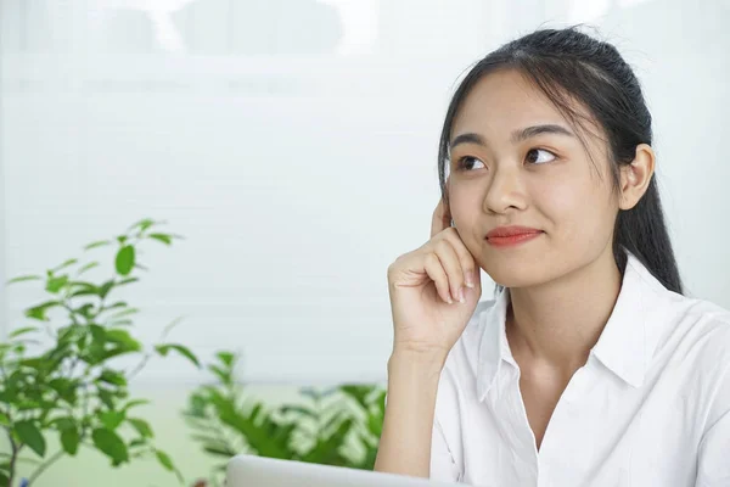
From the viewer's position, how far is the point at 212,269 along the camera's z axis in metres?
3.49

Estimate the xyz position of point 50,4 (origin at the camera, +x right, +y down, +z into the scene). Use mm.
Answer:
(-1127, -857, 3479)

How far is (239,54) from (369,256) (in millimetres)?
855

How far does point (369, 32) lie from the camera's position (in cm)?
345

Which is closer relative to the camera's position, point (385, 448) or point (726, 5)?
point (385, 448)

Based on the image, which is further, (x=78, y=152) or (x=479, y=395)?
(x=78, y=152)

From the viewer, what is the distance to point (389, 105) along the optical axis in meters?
3.45

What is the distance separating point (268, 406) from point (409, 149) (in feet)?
3.47

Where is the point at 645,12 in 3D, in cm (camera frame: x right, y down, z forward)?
(98, -81, 340)

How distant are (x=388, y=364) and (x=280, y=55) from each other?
80.5 inches

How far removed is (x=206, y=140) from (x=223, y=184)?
0.55ft

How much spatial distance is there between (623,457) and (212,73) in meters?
2.39

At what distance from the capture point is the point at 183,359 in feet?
11.5

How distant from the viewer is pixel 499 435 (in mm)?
1599

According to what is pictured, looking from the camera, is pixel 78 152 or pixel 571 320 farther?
pixel 78 152

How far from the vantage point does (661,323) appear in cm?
150

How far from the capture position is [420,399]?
1.58 metres

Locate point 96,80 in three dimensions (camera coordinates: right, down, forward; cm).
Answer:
(-96, -58, 346)

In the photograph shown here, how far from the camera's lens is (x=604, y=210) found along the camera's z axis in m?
1.49

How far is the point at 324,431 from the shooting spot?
118 inches

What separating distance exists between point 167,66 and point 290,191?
62cm
